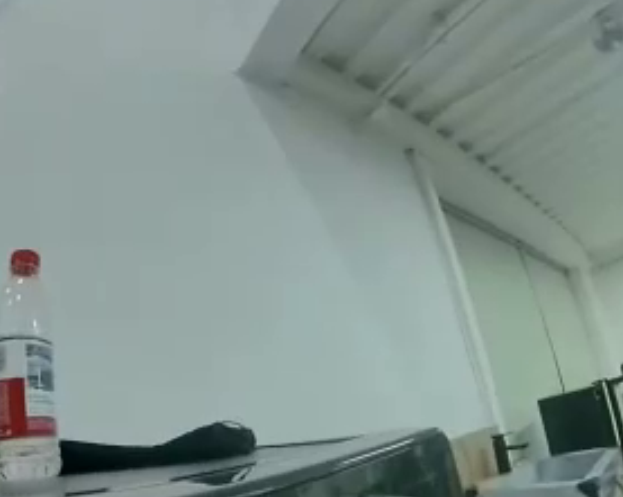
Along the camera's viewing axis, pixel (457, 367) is 141.7 cm out.
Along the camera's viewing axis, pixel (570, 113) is 216.4 cm out.
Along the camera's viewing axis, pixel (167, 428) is 71.4 cm out.
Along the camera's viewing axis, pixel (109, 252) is 86.0 cm out.
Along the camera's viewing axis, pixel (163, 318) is 85.0 cm out.
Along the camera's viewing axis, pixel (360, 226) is 149.8 cm out.
